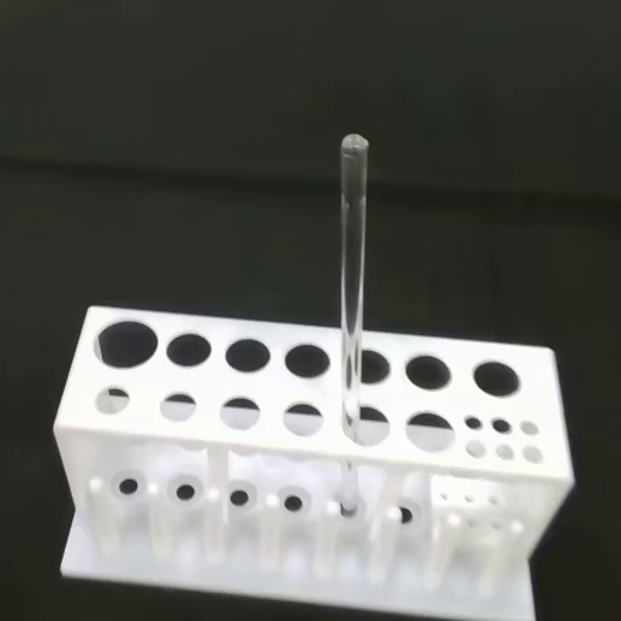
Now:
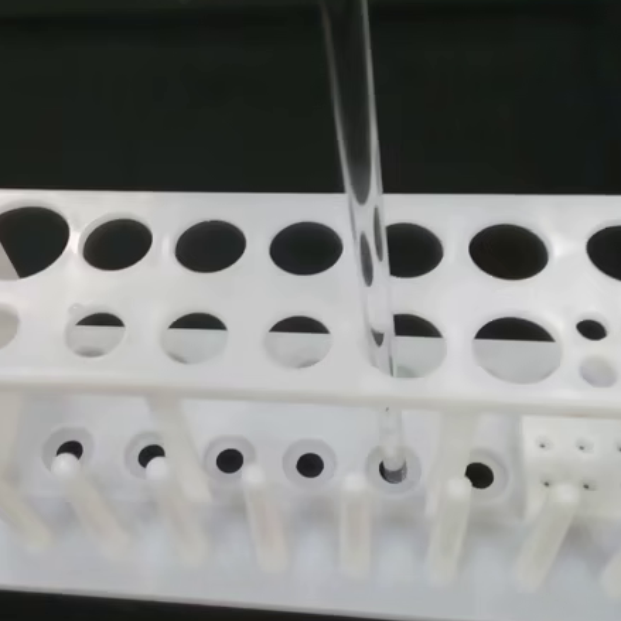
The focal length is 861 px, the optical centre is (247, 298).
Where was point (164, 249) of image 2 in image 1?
[219, 355]
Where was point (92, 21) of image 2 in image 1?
[135, 173]
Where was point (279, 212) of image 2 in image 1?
[291, 337]
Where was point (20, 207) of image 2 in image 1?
[124, 321]
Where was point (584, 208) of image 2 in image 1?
[473, 349]
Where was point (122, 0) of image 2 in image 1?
[158, 158]
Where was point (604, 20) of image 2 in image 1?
[501, 208]
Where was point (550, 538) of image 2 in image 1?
[446, 549]
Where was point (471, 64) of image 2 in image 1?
[409, 231]
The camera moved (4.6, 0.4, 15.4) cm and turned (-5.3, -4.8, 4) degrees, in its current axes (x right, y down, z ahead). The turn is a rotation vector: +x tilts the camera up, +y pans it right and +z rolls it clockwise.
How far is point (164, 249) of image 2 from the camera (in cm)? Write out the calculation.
Same point in image 1: (219, 355)
Lens distortion: small
With the camera's turn undone = (219, 355) rotated by (5.3, 4.8, -4) degrees = (292, 275)
Shift in x = 292 - 164 = 128 px
Pixels from centre = 292 - 247 = 45 px
Depth = (focal length * move right - pixels from centre * move ahead) / shift = (861 * 4.6 - 45 * 15.4) / 128 = (3960.6 - 693) / 128 = 3267.6 / 128 = 25.5 cm
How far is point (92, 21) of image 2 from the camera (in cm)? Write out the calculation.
Same point in image 1: (135, 173)
Lens distortion: small
With the camera's turn undone = (135, 173) rotated by (5.3, 4.8, -4) degrees = (195, 97)
Shift in x = 195 - 92 = 103 px
Pixels from centre = 195 - 247 = -52 px
Depth = (focal length * move right - pixels from centre * move ahead) / shift = (861 * 4.6 - (-52) * 15.4) / 103 = (3960.6 - (-800.8)) / 103 = 4761.4 / 103 = 46.2 cm
